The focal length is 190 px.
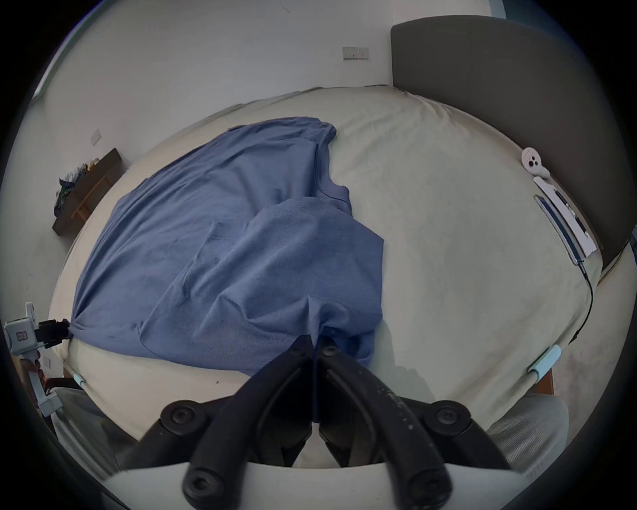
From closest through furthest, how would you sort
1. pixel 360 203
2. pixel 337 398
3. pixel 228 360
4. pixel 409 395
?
pixel 337 398 → pixel 409 395 → pixel 228 360 → pixel 360 203

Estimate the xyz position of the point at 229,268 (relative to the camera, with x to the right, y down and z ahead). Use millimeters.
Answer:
(-77, 11, 151)

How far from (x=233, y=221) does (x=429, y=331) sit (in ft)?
0.714

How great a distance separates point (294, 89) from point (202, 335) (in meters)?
1.408

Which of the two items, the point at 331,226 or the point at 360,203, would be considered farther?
the point at 360,203

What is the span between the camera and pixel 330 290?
138mm

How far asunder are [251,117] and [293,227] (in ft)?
2.244

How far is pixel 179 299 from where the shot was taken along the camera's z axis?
146 millimetres

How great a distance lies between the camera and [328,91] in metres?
0.779

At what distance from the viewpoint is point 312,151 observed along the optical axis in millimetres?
252

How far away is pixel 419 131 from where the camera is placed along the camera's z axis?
307mm

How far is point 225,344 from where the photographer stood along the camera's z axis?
0.411ft

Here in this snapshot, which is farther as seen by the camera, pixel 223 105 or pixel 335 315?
pixel 223 105

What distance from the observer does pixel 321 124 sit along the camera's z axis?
1.014ft

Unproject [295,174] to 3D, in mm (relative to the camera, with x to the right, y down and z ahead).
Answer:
(-30, -106, 229)

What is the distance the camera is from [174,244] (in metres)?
0.196

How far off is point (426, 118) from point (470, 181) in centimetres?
34.1

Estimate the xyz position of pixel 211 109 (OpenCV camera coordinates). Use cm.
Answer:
(-73.8, -101.0, 89.8)

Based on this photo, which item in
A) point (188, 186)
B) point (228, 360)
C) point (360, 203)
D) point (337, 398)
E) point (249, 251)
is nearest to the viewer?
point (337, 398)

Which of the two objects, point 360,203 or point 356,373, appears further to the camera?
point 360,203

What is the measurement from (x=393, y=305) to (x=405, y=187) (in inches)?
5.60

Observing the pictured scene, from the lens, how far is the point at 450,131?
12.43 inches

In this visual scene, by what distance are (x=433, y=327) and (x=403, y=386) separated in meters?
0.051
